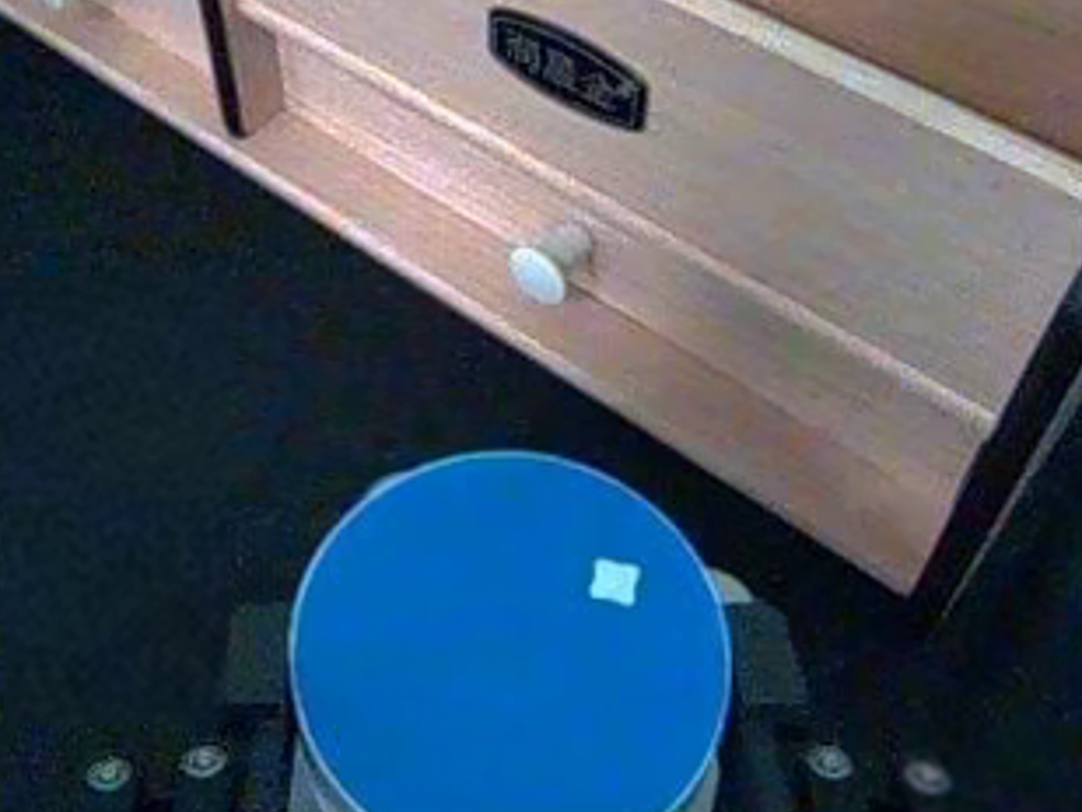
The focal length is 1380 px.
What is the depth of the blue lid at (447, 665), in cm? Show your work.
True span ≈ 4.7 cm
Opposite edges: (292, 665), (730, 665)
Span in pixels = 730 - 292 = 438 px
Distance from the camera = focal length · true span / span in pixels = 1380 · 4.7 / 438 = 14.8 cm
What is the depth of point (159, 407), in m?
0.259
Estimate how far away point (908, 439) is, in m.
0.220
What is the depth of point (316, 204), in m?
0.283
